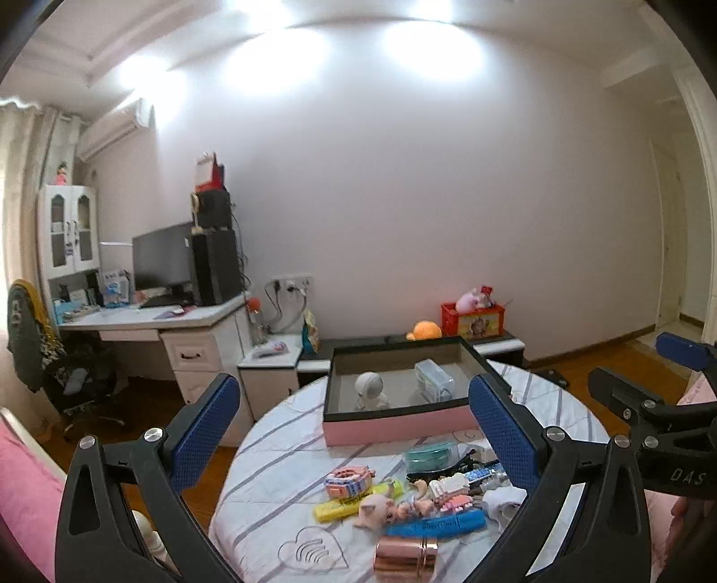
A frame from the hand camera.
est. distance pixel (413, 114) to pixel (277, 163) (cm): 86
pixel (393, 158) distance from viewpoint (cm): 141
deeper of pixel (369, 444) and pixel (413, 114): pixel (413, 114)
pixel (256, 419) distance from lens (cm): 132
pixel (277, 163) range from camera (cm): 142
